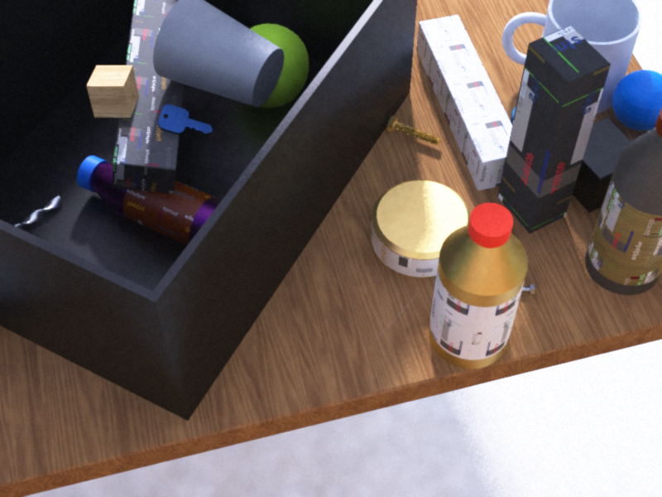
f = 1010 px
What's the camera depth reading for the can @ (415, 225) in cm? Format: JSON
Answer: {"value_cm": 84.6}
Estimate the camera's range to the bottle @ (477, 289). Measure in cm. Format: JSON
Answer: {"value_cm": 71.8}
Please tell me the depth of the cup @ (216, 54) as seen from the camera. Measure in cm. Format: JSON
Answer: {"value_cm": 80.3}
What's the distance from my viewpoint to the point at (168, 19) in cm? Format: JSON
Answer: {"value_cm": 80.7}
